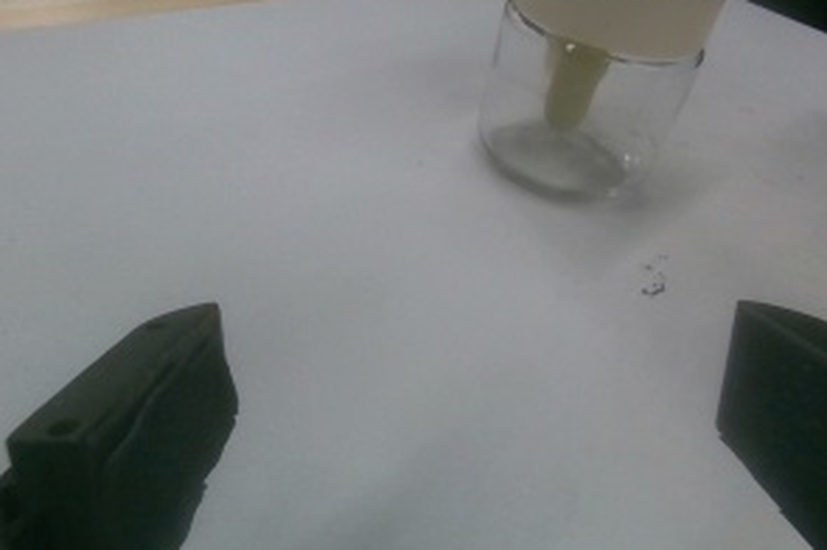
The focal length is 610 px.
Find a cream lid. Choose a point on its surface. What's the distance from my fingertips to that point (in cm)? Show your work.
Where the fingertips would meet: at (470, 329), depth: about 11.2 cm
Cream lid: at (632, 7), depth: about 21.0 cm
Ahead = object depth - fingertip depth = 21.0 - 11.2 = 9.8 cm
Right of the fingertips: about 6.6 cm
Down from the fingertips: about -10.6 cm
Distance = sqrt(ahead^2 + right^2 + down^2) = sqrt(9.8^2 + 6.6^2 + (-10.6)^2) = 15.9 cm
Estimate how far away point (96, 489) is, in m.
0.061
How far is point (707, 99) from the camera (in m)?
0.382
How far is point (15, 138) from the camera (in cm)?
24.8
